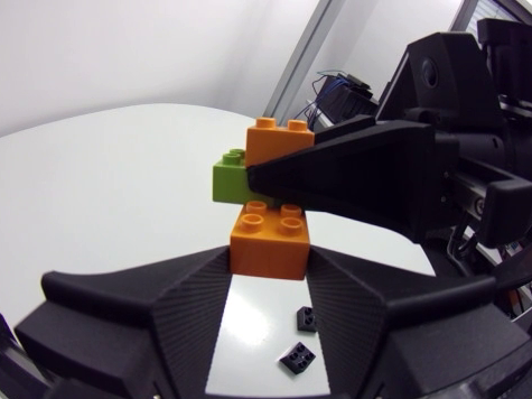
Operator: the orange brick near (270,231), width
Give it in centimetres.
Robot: 2.9 cm or so.
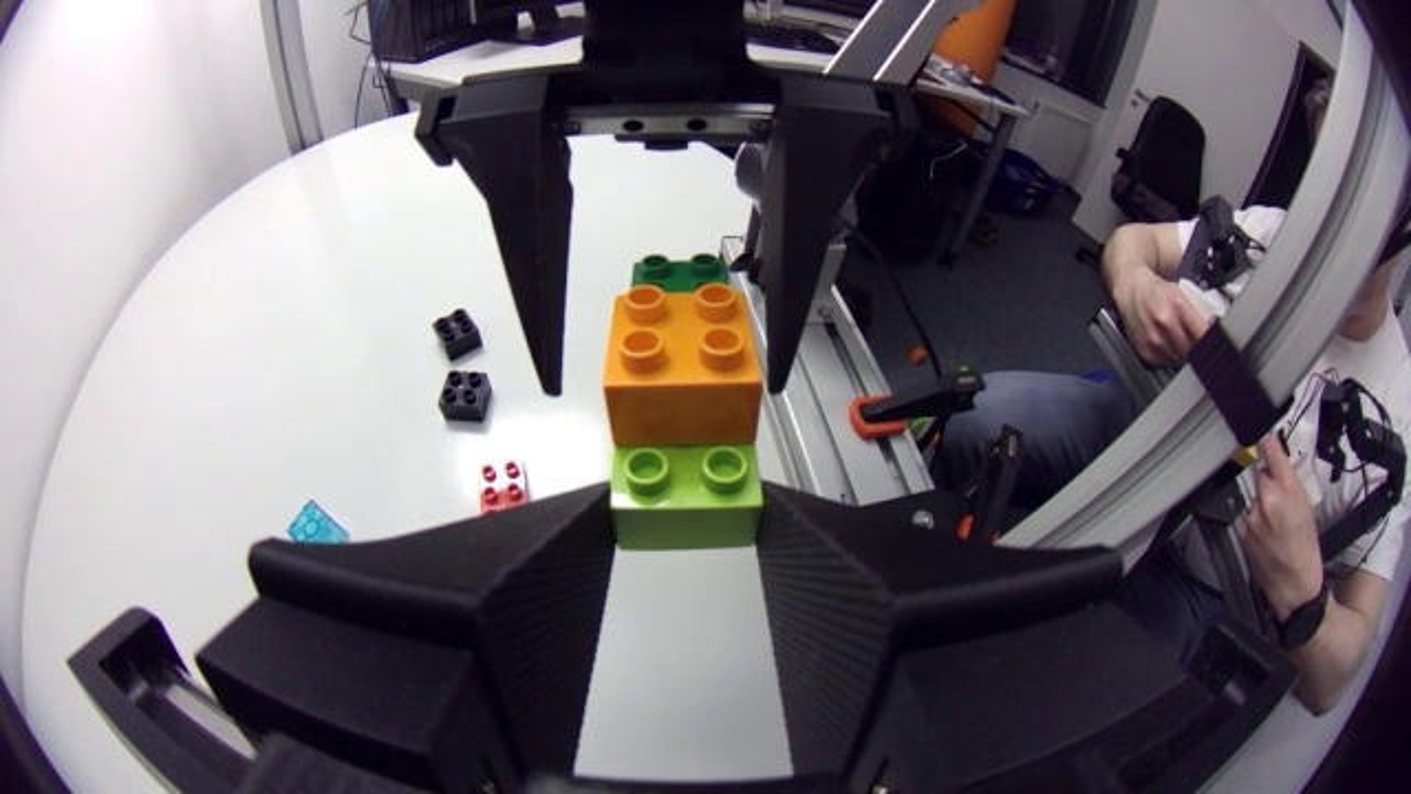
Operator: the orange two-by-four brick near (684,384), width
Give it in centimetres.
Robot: 3.2 cm or so.
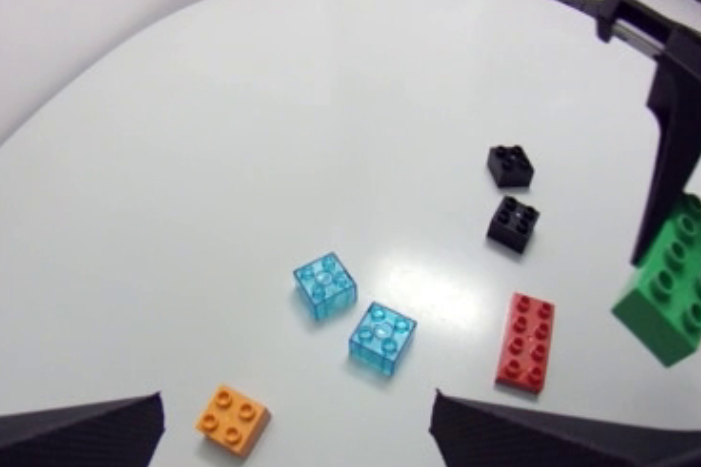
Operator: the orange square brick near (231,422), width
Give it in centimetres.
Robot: 3.4 cm or so.
